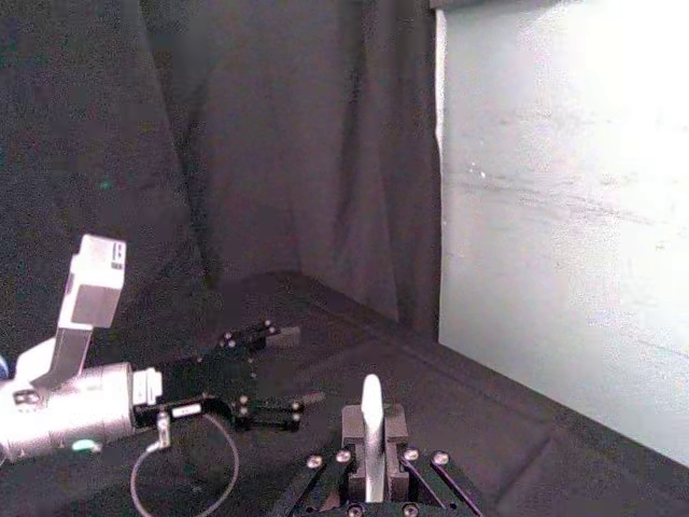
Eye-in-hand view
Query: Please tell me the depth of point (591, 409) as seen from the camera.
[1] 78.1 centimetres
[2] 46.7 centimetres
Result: 1
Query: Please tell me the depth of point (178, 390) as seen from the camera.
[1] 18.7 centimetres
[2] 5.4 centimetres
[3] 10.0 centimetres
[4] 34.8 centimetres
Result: 4
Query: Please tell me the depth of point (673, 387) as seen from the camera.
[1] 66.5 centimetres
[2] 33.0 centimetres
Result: 1
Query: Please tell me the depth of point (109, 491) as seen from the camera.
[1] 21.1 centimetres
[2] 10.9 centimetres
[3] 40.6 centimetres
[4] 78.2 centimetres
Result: 3
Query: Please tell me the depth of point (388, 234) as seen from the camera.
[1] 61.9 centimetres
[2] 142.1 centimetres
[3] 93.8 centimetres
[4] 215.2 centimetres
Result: 3
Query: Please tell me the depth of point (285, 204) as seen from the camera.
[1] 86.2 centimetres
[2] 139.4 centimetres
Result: 1
